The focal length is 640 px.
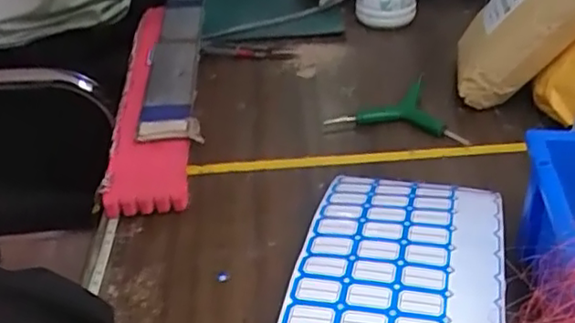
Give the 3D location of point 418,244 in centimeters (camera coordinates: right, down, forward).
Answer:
(8.1, 5.1, 38.3)

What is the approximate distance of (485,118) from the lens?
561 mm

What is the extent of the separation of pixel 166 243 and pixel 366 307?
0.159m

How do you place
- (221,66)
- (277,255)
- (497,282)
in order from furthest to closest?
(221,66) > (277,255) > (497,282)

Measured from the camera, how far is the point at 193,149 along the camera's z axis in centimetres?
51.9

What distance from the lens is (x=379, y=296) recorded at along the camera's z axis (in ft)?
1.137

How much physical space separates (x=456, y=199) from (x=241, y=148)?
0.194m

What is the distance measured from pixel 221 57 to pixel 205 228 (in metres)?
0.260

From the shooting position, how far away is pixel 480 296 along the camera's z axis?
0.339m

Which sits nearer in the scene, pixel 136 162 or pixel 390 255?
pixel 390 255

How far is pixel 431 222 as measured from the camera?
1.316 ft

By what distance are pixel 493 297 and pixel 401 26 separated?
0.442 metres

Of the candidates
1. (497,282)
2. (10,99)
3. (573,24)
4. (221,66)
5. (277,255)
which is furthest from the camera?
(10,99)

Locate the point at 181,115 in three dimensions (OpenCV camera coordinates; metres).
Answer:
(-0.085, -0.037, 0.532)

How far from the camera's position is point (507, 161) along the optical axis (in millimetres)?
497

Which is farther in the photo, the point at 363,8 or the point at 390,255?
the point at 363,8

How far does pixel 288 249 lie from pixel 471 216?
0.403ft

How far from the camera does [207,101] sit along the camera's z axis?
23.23 inches

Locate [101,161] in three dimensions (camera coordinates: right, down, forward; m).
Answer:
(-0.231, 0.001, 0.830)

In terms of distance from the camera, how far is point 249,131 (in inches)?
21.76

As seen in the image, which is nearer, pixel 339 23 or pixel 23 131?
pixel 339 23

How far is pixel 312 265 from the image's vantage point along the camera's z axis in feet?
1.217

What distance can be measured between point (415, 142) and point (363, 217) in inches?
5.31
